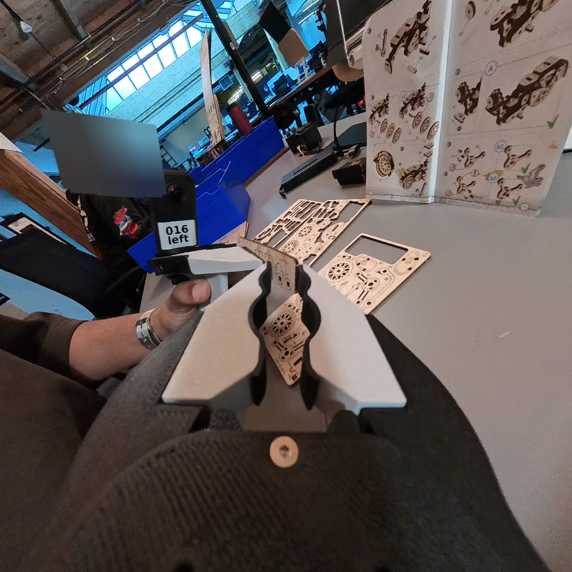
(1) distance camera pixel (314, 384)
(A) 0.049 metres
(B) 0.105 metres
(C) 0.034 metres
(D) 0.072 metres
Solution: (D)
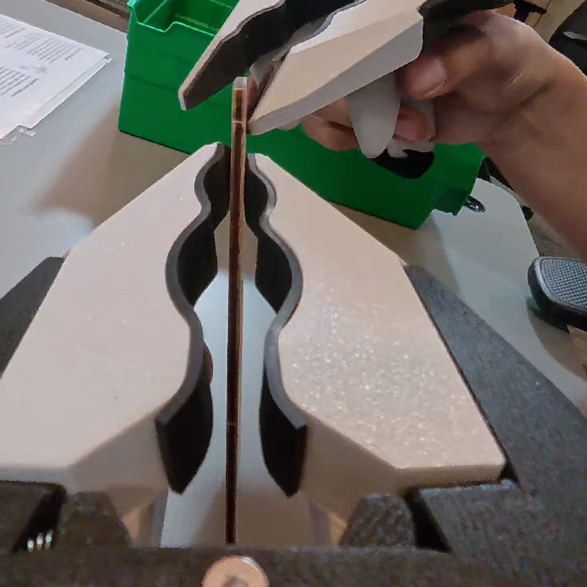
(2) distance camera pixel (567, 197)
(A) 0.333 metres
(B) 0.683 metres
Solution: (A)
